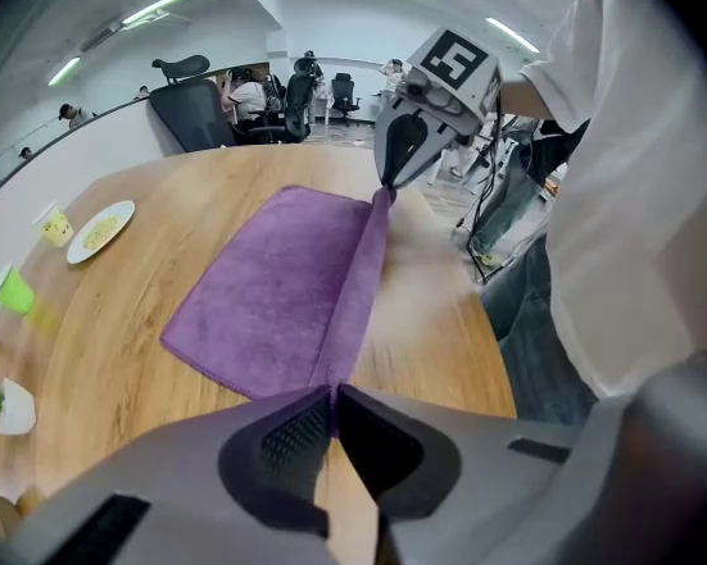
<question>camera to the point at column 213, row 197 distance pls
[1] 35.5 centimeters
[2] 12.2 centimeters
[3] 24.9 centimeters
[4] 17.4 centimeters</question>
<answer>3</answer>
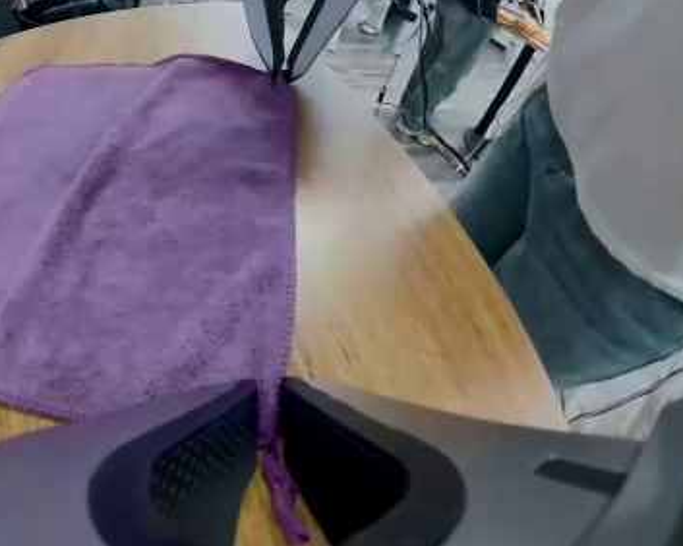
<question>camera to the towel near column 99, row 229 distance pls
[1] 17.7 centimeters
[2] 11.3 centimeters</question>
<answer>2</answer>
